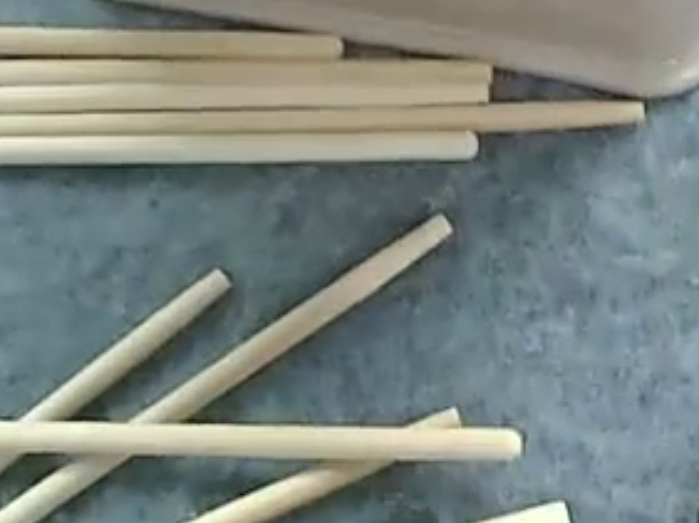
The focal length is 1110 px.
From the lens, pixel x=467, y=452 is about 18.8 cm away.
The direct distance between pixel x=467, y=452 and pixel x=335, y=363 works out to 3.5 cm.
The estimated depth of pixel x=325, y=130 from the camera is 22.2 cm.
Pixel x=618, y=120 is at a depth of 20.8 cm.
The camera is separated from pixel x=335, y=363 by 21.1 cm.
